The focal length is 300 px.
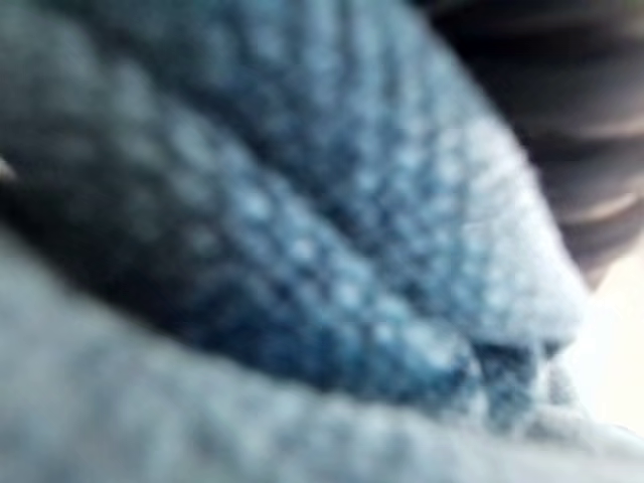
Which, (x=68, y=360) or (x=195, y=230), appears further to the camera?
(x=195, y=230)

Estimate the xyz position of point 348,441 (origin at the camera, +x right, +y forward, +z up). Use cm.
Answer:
(0.4, 5.9, -3.7)

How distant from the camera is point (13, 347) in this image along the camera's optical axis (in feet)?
0.211

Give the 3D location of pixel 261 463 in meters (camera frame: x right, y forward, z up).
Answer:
(-0.016, 0.071, -0.050)

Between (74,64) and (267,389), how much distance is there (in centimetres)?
10.6

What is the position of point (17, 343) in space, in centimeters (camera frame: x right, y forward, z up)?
(-6.8, 6.5, -2.0)

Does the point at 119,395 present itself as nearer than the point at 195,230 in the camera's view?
Yes

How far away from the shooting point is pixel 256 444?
7.2 centimetres

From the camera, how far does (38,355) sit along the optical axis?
6.6cm

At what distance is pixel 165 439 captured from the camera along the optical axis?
0.218 feet

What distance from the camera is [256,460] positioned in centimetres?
7.1

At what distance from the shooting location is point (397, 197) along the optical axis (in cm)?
8.4

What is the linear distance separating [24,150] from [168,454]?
8.8cm

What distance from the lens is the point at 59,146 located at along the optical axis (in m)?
0.085

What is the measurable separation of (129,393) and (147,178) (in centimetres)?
5.8

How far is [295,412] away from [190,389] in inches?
1.10

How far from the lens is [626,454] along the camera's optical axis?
0.341 feet

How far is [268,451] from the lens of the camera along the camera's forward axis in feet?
0.237

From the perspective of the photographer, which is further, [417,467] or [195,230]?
[195,230]

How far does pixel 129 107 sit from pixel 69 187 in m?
0.028
